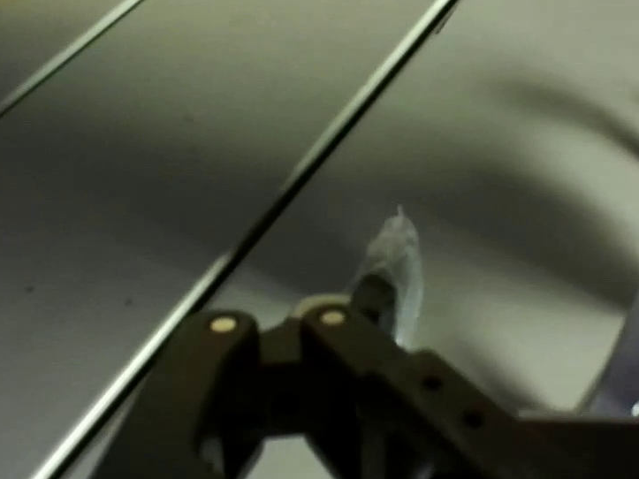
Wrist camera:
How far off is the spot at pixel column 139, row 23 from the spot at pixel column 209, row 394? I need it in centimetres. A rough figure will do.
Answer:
around 17 centimetres
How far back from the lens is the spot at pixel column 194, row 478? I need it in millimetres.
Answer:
around 85 millimetres
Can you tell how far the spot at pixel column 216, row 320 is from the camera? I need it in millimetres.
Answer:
around 122 millimetres
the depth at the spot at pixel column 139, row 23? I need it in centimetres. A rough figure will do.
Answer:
around 24 centimetres
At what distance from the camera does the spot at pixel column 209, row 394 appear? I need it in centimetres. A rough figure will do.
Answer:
around 10 centimetres
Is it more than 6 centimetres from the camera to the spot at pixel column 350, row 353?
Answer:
yep
